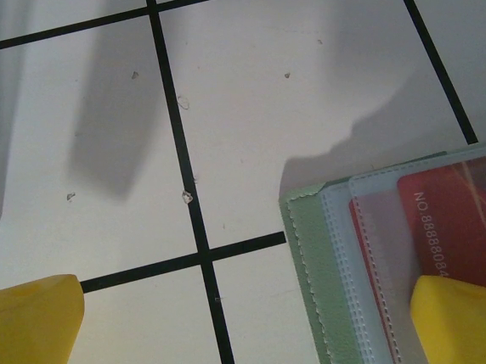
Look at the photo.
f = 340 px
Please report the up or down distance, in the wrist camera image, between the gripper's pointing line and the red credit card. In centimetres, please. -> up: 1.5
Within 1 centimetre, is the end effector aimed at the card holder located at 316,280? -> no
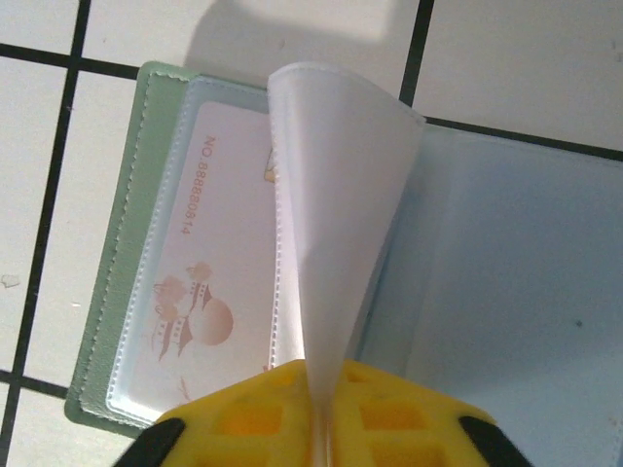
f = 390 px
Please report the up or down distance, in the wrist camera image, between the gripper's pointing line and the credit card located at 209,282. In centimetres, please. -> up: 1.4
